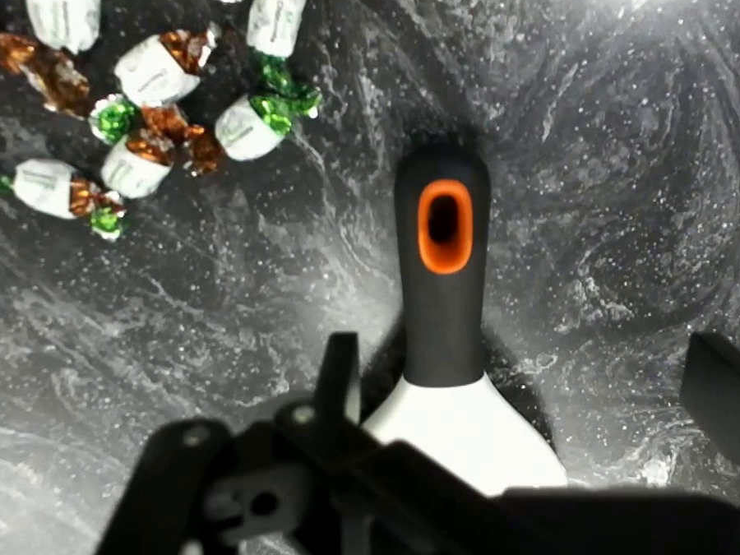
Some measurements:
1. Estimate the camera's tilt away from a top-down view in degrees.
32°.
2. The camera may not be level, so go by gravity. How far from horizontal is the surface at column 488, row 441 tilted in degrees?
14°.
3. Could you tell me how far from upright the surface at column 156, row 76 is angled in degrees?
87°.
